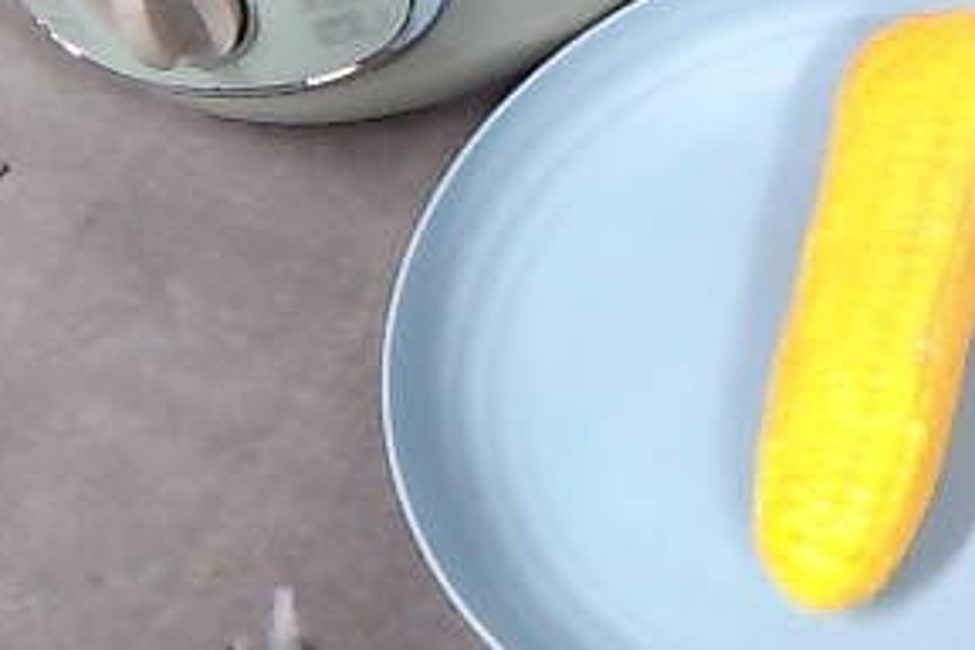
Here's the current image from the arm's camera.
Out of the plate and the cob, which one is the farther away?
Between the cob and the plate, the one that lies farther from the camera is the plate.
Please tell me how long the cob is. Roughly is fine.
The estimated length of the cob is 5 in.
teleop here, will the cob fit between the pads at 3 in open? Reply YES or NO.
YES
